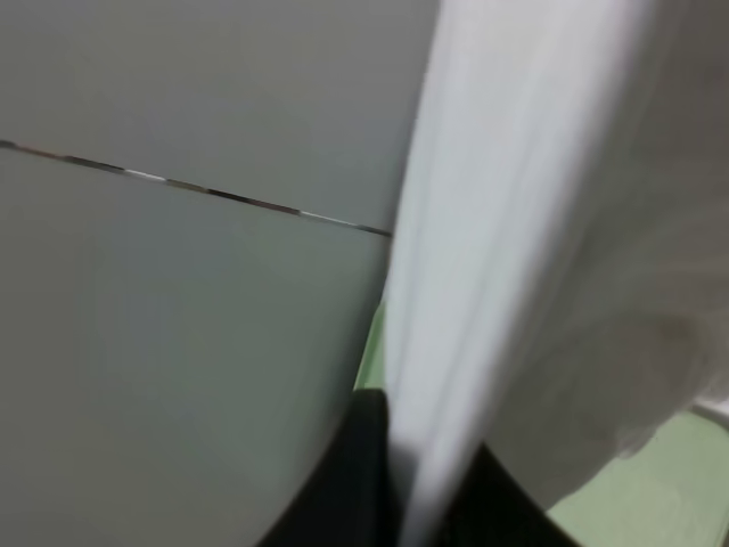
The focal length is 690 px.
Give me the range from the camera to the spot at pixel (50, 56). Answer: Roughly 51.3 cm from the viewpoint.
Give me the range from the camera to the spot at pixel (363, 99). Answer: Roughly 64.4 cm from the viewpoint.
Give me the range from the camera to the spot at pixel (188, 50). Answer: Roughly 56.0 cm from the viewpoint.
